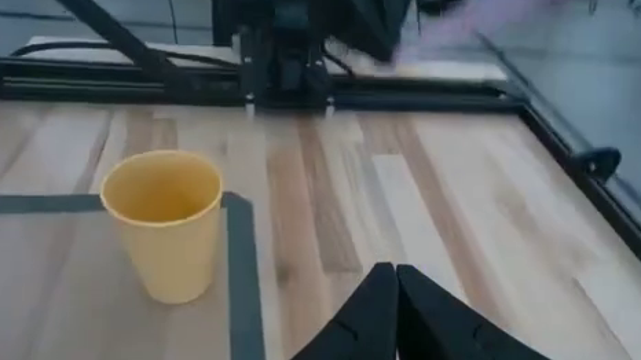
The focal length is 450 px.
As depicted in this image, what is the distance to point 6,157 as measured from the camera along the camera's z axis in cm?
49.3

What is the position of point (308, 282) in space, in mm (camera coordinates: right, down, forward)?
(-10, 92, 399)

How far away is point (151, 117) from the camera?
0.579m

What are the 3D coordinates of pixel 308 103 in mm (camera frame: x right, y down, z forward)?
(-14, -103, 616)

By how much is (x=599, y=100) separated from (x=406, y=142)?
2.797 m

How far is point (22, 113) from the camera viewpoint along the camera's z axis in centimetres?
55.7

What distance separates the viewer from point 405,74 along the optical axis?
28.57 inches

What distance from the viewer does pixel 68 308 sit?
359 millimetres

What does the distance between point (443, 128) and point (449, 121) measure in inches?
0.90

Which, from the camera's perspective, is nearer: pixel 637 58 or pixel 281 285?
pixel 281 285

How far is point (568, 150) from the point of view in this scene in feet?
1.915

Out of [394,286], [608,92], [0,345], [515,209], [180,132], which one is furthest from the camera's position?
[608,92]

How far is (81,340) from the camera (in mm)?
339

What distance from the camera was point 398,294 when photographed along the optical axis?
0.278 ft

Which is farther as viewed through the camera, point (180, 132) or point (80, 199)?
point (180, 132)

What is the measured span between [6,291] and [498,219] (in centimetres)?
46.9

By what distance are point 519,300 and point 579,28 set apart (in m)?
4.276

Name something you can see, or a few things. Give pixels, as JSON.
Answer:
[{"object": "yellow cup", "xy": [163, 224]}]
